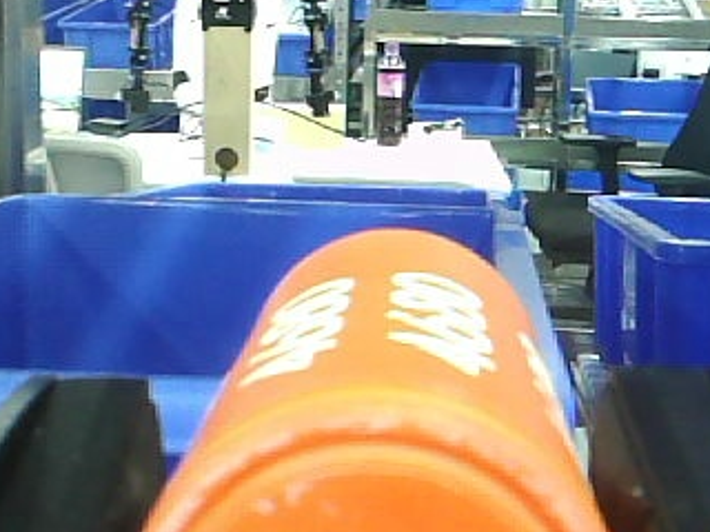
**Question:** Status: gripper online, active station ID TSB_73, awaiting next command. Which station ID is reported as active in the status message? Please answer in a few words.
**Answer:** Station ID TSB_73

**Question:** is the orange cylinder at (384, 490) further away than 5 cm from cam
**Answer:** yes

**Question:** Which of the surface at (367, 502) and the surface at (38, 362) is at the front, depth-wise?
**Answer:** the surface at (367, 502)

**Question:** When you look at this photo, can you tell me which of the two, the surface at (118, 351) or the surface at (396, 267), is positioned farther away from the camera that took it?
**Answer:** the surface at (118, 351)

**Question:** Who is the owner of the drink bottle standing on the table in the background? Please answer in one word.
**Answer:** Unknown

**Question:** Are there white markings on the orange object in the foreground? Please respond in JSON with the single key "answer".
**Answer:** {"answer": "yes"}

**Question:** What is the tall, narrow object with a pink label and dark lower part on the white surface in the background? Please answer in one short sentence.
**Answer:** It is a bottle.

